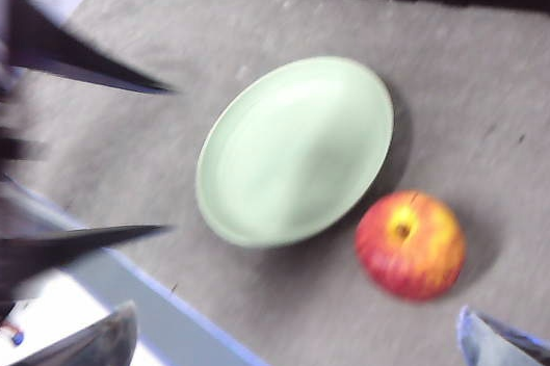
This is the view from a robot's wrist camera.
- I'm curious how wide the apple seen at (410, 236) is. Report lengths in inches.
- 2.8 inches
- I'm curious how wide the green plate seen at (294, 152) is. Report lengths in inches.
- 8.2 inches
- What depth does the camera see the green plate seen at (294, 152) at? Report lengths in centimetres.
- 46.1 centimetres
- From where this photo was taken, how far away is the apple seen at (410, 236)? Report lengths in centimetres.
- 30.3 centimetres
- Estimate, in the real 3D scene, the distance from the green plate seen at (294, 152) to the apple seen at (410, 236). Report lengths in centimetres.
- 19.3 centimetres
